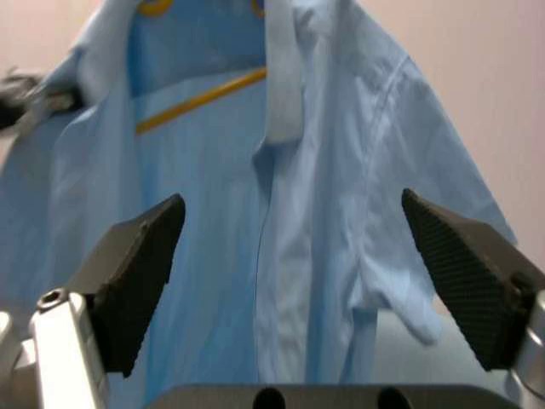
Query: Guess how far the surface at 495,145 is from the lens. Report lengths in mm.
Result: about 522 mm
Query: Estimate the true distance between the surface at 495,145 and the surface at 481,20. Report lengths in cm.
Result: about 18.6 cm
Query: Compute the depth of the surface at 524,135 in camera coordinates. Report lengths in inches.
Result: about 19.8 in
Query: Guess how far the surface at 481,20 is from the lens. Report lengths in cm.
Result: about 53.6 cm
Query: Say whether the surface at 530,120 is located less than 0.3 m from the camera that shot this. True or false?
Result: false
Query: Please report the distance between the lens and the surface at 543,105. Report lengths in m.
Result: about 0.493 m
